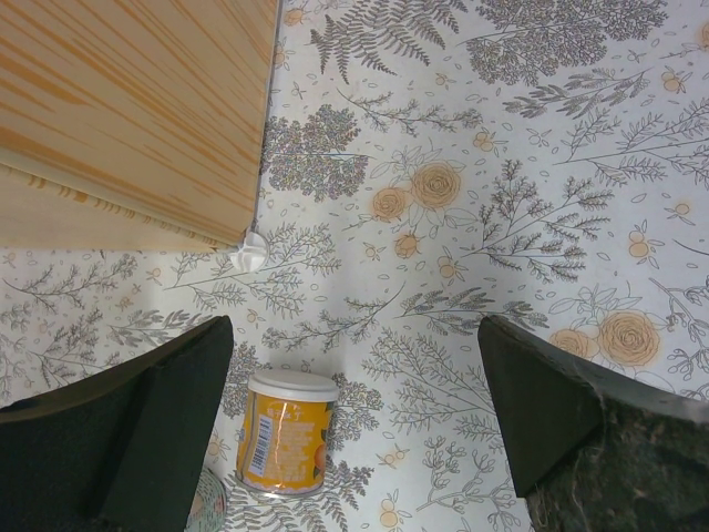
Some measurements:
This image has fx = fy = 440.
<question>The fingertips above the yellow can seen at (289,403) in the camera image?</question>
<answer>Yes.</answer>
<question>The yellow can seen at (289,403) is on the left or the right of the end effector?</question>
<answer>Left.</answer>
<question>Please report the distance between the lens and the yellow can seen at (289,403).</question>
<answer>289 millimetres.</answer>
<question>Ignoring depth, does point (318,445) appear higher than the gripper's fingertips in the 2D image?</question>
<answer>No.</answer>
